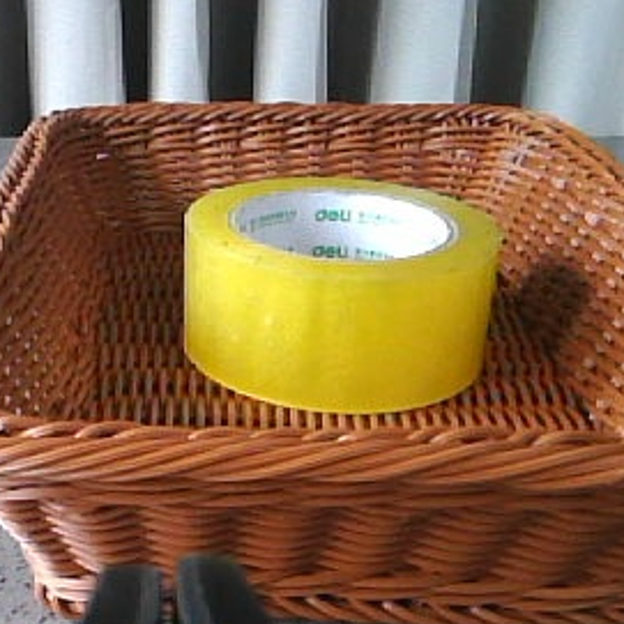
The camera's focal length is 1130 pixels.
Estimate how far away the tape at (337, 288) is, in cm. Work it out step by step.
True size ≈ 10.7 cm
Edges: (185, 294), (491, 294)
Apparent size = 491 - 185 = 306 px
Depth = focal length · true size / apparent size = 1130 · 10.7 / 306 = 39.5 cm
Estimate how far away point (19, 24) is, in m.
0.77
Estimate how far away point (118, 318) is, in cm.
45.5
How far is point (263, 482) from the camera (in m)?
0.24
